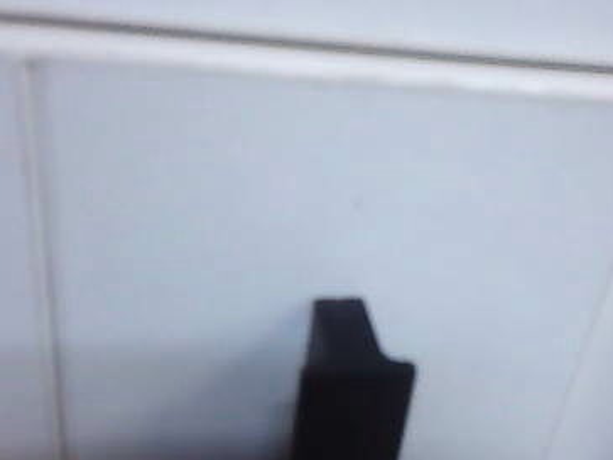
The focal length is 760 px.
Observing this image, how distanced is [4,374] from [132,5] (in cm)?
5.4

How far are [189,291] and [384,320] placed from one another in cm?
2.8

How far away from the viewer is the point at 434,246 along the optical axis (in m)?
0.105

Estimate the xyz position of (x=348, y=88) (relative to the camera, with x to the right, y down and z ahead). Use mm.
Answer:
(5, -17, 94)

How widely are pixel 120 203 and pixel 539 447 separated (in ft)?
0.263

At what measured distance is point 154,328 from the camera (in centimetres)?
10.9

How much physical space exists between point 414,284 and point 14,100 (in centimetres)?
5.5

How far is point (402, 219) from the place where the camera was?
10.3 centimetres

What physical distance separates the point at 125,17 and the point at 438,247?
4.9cm

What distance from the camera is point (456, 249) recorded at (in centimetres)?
10.6

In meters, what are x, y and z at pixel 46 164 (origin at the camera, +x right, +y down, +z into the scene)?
(-0.031, -0.008, 0.096)

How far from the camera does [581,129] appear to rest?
0.325ft

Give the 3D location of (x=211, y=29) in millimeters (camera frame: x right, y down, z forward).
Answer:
(-11, -24, 95)

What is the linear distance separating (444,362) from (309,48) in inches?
2.02

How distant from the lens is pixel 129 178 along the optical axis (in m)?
0.097

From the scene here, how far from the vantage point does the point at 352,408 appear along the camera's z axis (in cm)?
9.3

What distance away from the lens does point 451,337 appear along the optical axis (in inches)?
4.46

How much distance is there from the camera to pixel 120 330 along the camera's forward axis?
0.108 metres
